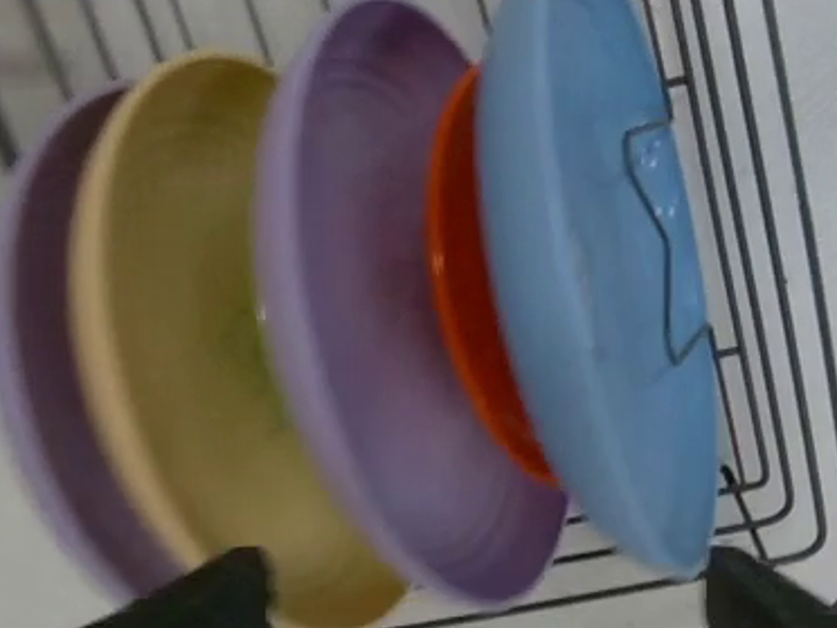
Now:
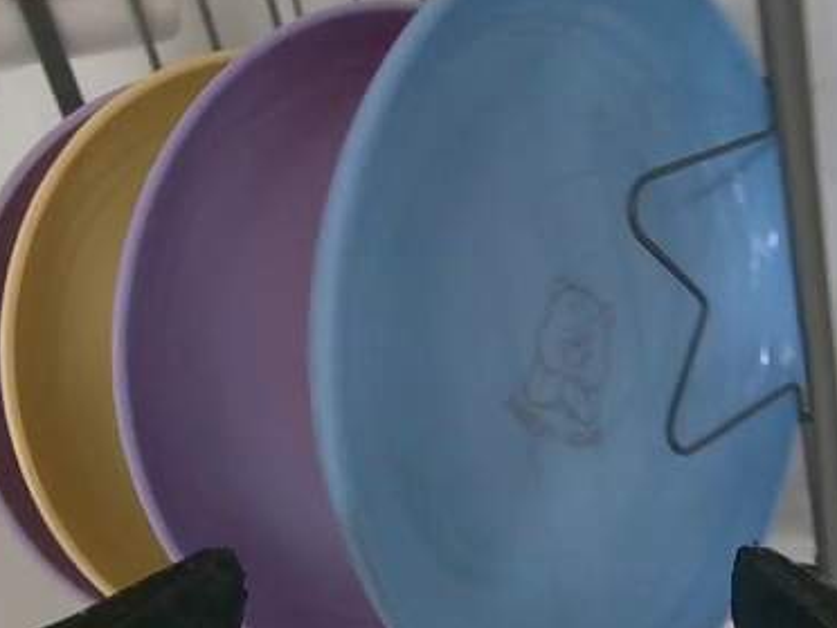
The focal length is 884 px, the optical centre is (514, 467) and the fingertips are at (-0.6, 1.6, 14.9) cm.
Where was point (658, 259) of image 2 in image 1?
[641, 200]
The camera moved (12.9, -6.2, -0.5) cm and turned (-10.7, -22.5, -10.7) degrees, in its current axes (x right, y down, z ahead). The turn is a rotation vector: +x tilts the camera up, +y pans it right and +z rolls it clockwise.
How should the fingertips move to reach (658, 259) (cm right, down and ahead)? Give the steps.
Same point in image 1: (641, 200)
Lens distortion: small
Without the rotation = (641, 200) rotated by (10.7, 22.5, 10.7) degrees = (1151, 14)
Parallax in x = 1151 - 658 = 493 px
Pixels from centre = 1151 - 514 = 637 px
Depth = (focal length * move right - pixels from centre * move ahead) / parallax = (884 * 12.9 - 637 * (-0.5)) / 493 = (11403.6 - (-318.5)) / 493 = 11722.1 / 493 = 23.8 cm
Right of the camera = (x - centre x) * depth / focal length = (658 - 514) * 23.8 / 884 = 3.9 cm
Down from the camera = (y - centre y) * depth / focal length = (259 - 467) * 23.8 / 884 = -5.6 cm
From the fingertips = (right, down, depth) - fingertips = (3.9, -5.6, 23.8) - (-0.6, 1.6, 14.9) = (4.5, -7.2, 8.9) cm
If I closed now, would that point be between the fingertips? no
